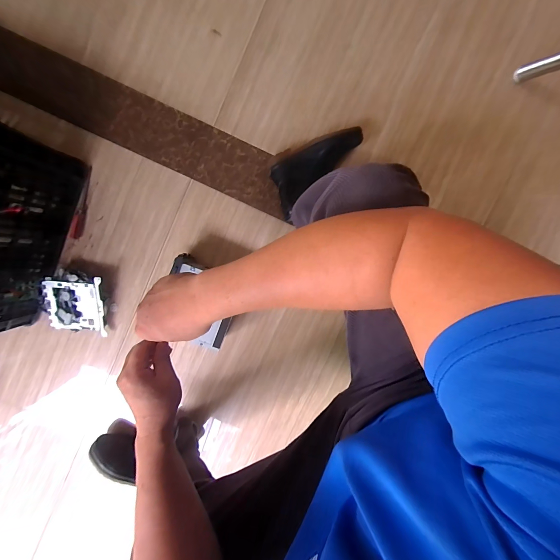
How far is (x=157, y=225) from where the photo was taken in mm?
781

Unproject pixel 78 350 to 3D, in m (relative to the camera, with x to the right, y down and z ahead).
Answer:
(-0.566, 0.198, 0.784)

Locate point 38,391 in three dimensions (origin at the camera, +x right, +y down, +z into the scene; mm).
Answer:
(-689, 316, 795)

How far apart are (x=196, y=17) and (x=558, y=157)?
1.06m

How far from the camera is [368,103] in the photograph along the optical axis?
757mm

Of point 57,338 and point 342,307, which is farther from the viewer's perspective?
point 57,338

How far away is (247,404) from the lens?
0.82 meters

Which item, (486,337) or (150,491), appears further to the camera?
(150,491)

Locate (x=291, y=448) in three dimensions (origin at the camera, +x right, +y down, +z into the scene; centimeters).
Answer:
(2.0, 29.0, 48.1)

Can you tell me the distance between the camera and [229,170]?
772 mm

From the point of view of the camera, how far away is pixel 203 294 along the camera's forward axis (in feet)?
0.97

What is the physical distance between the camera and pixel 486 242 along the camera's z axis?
0.19 m

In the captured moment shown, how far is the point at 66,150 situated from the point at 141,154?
21.1 cm

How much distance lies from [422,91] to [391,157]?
19.5 centimetres

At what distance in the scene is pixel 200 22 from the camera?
0.76m

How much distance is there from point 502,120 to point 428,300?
0.90m

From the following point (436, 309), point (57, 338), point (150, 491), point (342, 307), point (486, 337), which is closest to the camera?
point (486, 337)

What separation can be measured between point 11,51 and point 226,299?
1.09 meters

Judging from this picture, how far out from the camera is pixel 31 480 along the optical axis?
0.79 metres

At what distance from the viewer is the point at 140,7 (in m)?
0.77

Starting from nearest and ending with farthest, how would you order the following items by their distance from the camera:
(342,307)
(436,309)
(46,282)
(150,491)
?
(436,309) < (342,307) < (150,491) < (46,282)

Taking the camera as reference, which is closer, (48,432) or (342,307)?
(342,307)

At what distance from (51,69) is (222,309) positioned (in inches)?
37.77
